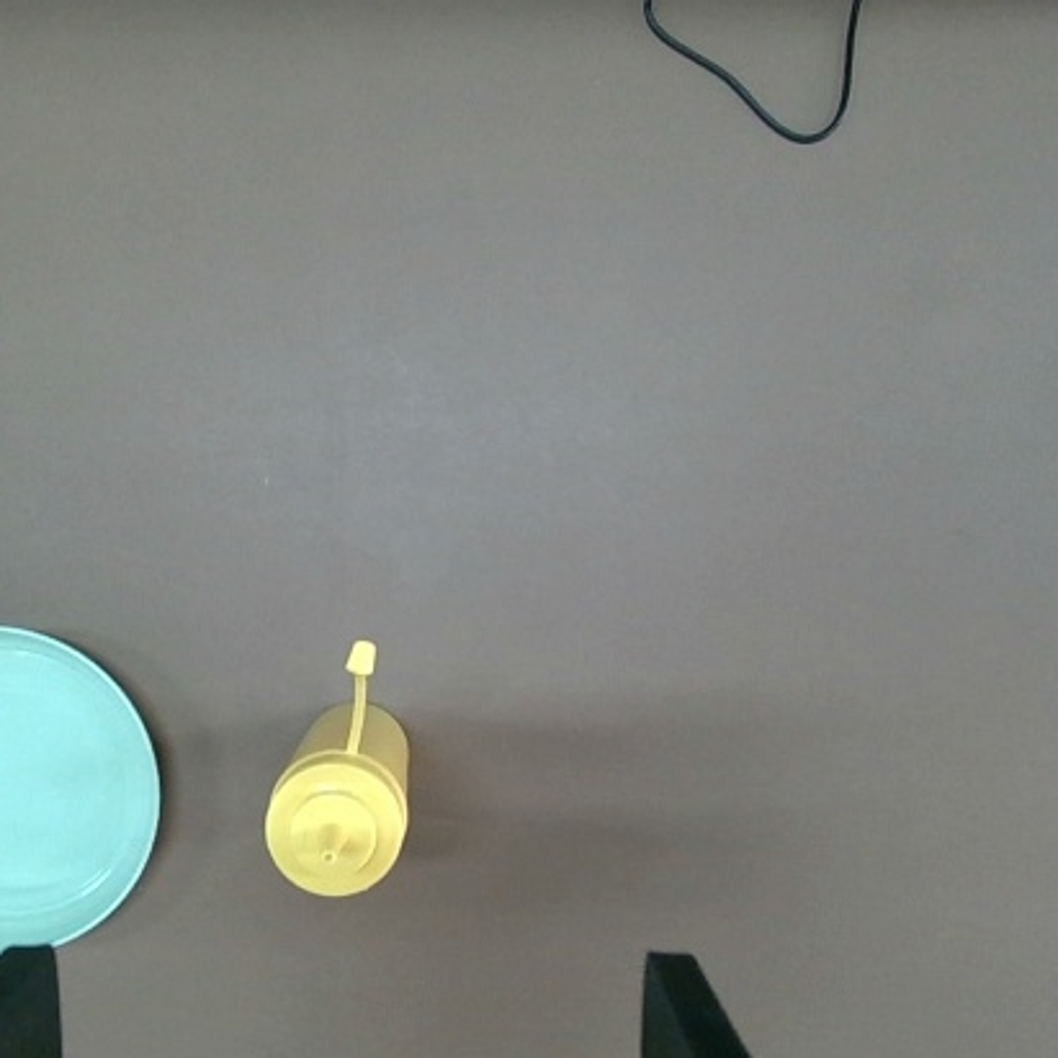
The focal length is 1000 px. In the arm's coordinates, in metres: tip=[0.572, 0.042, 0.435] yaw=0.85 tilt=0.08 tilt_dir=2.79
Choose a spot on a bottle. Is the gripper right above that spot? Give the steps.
Bottle: pixel (333, 822)
Where the gripper would land: (423, 686)
Gap right in the picture ≈ -0.036 m
Gap up in the picture ≈ -0.041 m
Picture right, in the arm's axes = (cos(yaw), sin(yaw)) = (cos(0.85), sin(0.85)) = (0.660, 0.751)
Picture up, in the arm's axes = (-sin(yaw), cos(yaw)) = (-0.751, 0.660)
Move = gap right × picture right + gap up × picture up = -0.036 × (0.660, 0.751) + (-0.041) × (-0.751, 0.660) = (0.007, -0.054) m
Target = tip + move = (0.572, 0.042) + (0.007, -0.054) = (0.579, -0.012) m
Distance to move = √(0.007² + (-0.054)²) = 0.054 m
Lined up (within 0.02 m)? 0.054 ≥ 0.02, so no
